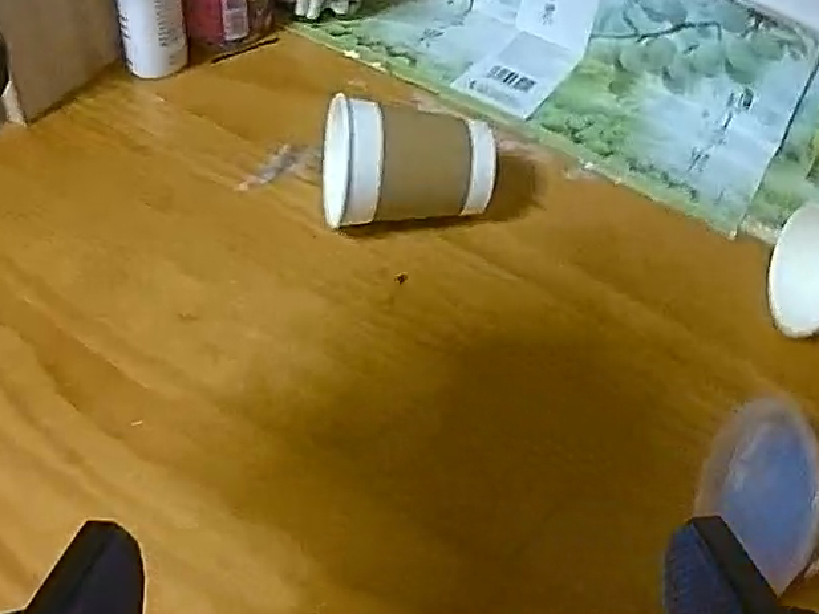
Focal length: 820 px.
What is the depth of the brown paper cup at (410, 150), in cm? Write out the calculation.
Real size ~ 6.2 cm
Opposite edges: (398, 225), (418, 109)
Size in the image = sqrt((418 - 398)**2 + (225 - 109)**2) = 118 px
Distance = focal length * real size / size in the image = 820 * 6.2 / 118 = 43.1 cm
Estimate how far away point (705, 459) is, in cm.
37.5
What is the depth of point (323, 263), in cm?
43.5
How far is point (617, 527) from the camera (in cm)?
35.2
